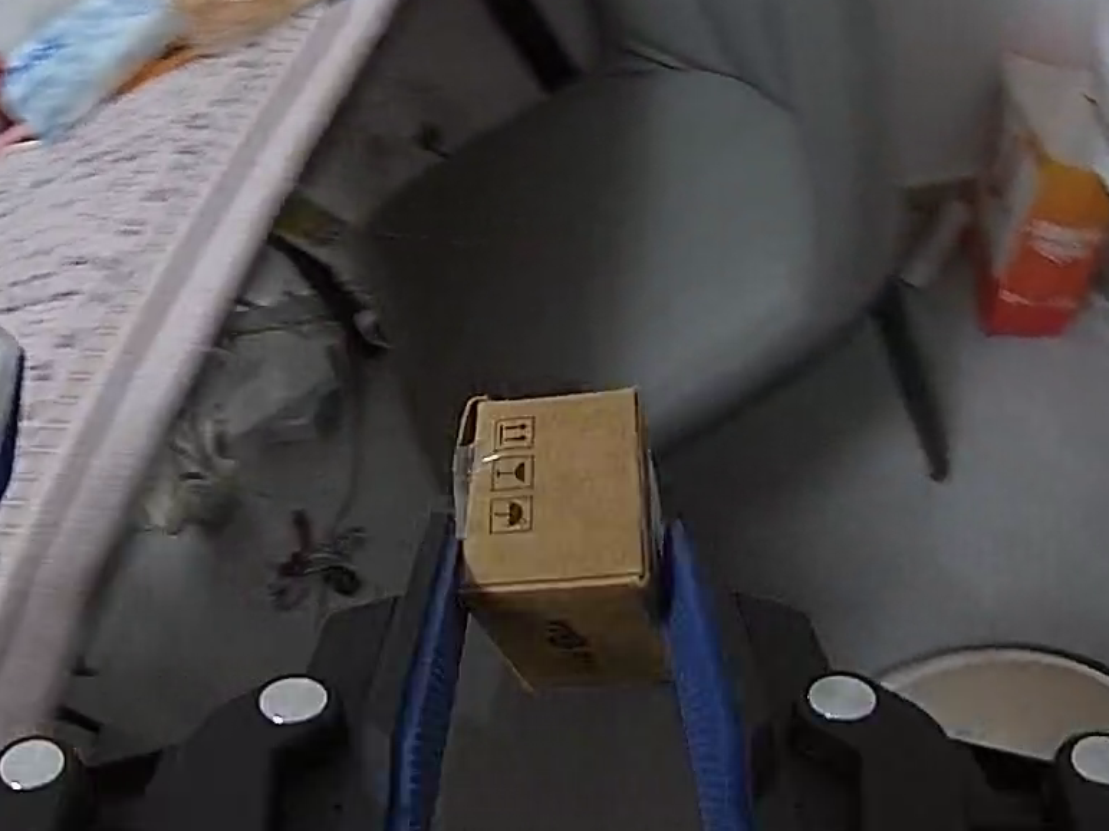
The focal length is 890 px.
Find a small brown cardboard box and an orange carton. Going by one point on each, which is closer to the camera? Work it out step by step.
Small brown cardboard box: at (562, 487), depth ≈ 11.8 cm
Orange carton: at (1049, 214), depth ≈ 81.5 cm
Depths: 11.8 < 81.5
Closer: small brown cardboard box
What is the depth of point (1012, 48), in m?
0.898
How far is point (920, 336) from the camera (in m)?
1.028
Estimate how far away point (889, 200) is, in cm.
58.3
